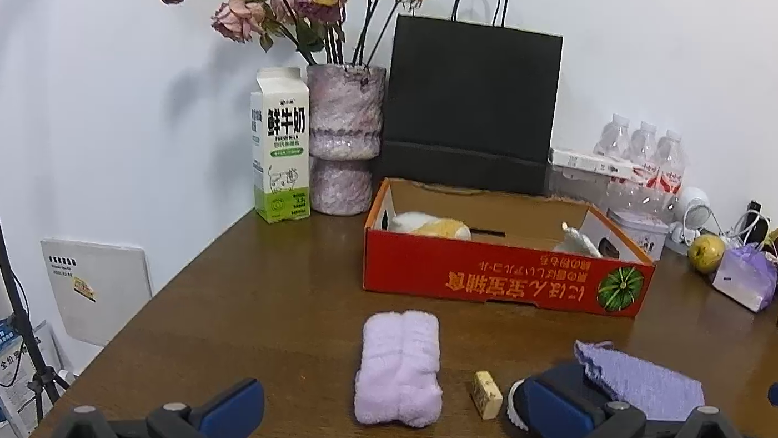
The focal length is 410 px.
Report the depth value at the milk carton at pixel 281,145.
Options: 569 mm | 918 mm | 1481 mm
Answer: 569 mm
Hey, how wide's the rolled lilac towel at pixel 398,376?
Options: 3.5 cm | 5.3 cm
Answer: 5.3 cm
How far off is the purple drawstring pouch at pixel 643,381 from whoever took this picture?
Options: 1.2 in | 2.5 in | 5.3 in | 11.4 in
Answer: 11.4 in
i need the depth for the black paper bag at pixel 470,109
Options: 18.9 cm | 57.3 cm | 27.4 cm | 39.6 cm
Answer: 57.3 cm
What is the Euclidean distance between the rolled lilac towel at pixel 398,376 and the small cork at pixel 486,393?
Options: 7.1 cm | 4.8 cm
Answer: 7.1 cm
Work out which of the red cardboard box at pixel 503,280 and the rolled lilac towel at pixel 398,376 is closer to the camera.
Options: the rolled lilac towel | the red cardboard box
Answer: the rolled lilac towel
